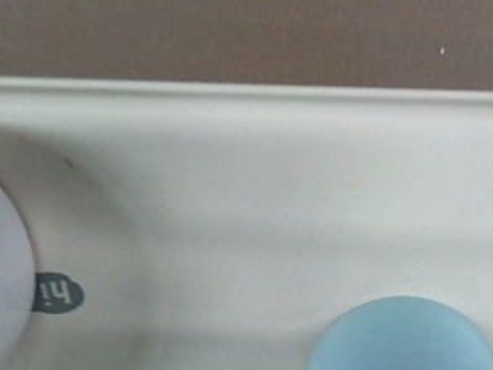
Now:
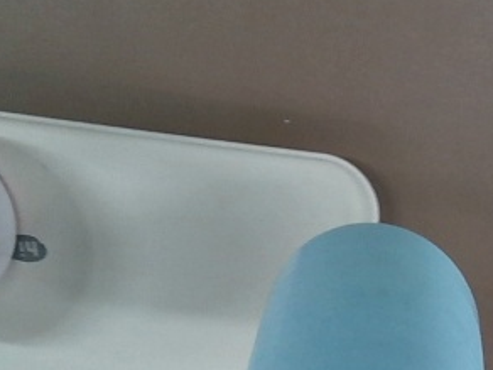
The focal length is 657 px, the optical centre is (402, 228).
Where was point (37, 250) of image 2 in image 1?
[70, 295]
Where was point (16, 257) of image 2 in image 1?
[37, 308]
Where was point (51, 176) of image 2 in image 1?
[81, 176]
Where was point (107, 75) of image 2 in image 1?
[154, 6]
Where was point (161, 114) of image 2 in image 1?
[244, 59]
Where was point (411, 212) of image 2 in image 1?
out of view
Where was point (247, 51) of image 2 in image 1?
out of view
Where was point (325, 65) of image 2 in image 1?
out of view
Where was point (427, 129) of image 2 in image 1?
out of view
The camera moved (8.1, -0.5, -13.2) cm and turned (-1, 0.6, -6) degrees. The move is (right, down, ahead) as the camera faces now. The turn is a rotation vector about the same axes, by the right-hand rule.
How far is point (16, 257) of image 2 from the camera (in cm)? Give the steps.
In image 1: (37, 308)
Lens distortion: small
With the camera's turn undone = (37, 308) rotated by (1, -0.6, 6) degrees = (23, 258)
Disparity in x = 23 − 16 = 7 px, too small to triangulate
Estimated depth ≈ 37.2 cm
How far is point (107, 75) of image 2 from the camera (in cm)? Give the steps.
In image 1: (154, 6)
Lens distortion: small
With the camera's turn undone = (154, 6) rotated by (1, -0.6, 6) degrees = (170, -33)
Disparity in y = -33 − 75 = -108 px
Pixels from centre = -33 − 228 = -261 px
Depth = (focal length × move down − pixels from centre × move ahead) / disparity = (657 × (-0.5) − (-261) × (-13.2)) / (-108) = (-328.5 − 3445.2) / (-108) = -3773.7 / (-108) = 34.9 cm
